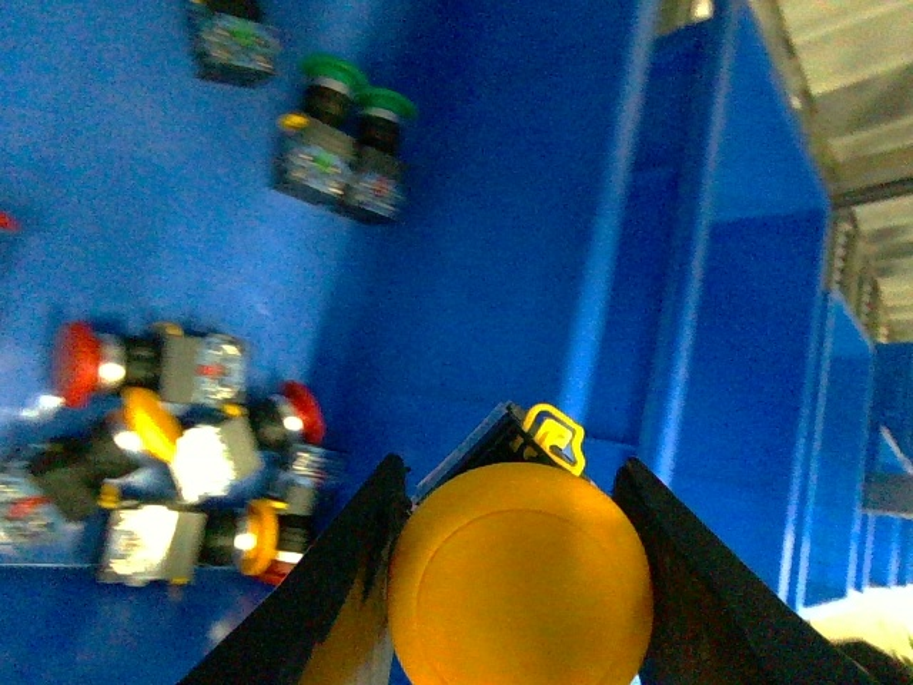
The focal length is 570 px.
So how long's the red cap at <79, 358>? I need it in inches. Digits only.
1.4
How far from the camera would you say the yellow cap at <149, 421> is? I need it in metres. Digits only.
0.248
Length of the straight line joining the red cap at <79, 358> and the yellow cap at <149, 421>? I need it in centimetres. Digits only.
3.8
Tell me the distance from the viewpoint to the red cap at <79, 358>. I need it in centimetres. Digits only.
23.7
